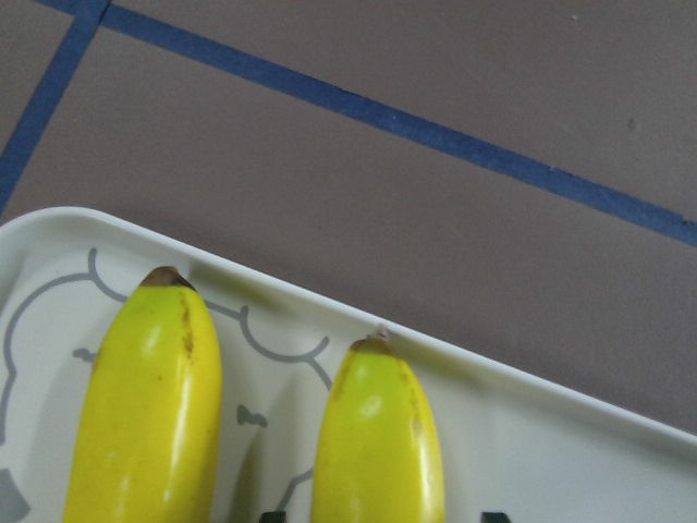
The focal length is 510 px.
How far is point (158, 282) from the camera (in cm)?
15.1
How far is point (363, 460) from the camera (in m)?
0.14
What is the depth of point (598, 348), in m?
0.18
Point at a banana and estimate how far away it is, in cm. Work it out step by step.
Location: (146, 444)
Edges: (88, 390), (219, 408)
Apparent span = sqrt((219 - 88)**2 + (408 - 390)**2) = 132 px
Physical span ~ 3.6 cm
Depth = focal length * physical span / apparent span = 510 * 3.6 / 132 = 13.9 cm
